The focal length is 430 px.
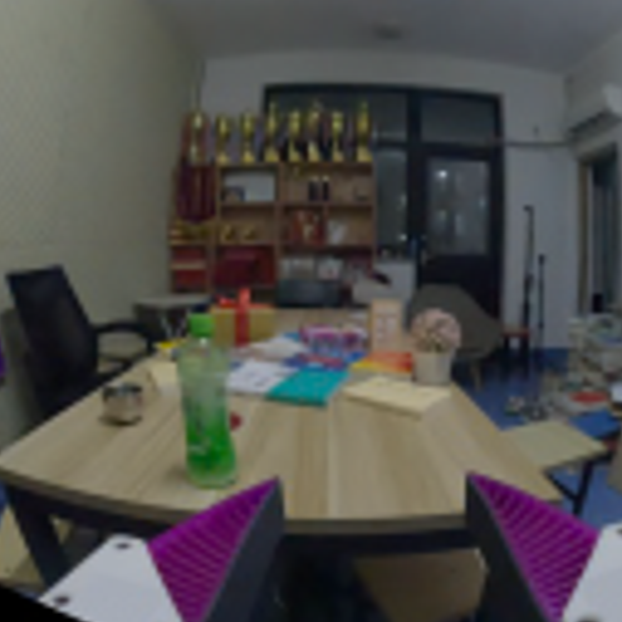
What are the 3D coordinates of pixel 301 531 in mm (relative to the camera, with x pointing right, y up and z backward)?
(-18, -249, -442)

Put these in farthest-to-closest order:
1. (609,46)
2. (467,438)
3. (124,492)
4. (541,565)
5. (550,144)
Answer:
(550,144) > (609,46) > (467,438) > (124,492) > (541,565)

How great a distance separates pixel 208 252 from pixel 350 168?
144.7cm

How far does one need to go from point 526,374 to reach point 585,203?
71.23 inches

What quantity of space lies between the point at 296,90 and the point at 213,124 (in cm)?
85.7

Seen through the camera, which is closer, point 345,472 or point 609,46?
point 345,472

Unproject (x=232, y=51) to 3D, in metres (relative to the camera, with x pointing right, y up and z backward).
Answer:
(-0.858, 2.517, -3.584)

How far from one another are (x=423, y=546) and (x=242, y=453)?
11.32 inches

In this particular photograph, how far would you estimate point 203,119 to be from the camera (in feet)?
12.063

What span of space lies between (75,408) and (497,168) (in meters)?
3.968

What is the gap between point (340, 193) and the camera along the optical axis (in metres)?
3.608

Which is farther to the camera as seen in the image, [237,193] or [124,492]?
[237,193]

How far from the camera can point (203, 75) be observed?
377.7cm

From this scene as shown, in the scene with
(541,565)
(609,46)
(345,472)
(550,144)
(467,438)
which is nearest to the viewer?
(541,565)

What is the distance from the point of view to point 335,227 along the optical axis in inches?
141.57

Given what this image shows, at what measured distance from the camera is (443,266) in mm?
3828

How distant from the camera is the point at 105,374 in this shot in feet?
6.244

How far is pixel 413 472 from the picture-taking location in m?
0.529

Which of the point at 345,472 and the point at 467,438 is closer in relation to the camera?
the point at 345,472

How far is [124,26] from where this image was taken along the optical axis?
223.5 cm

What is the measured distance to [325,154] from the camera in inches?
141.84

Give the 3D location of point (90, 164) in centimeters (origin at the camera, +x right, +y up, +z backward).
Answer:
(-141.9, 90.7, -231.3)

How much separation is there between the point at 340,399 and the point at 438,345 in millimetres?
265
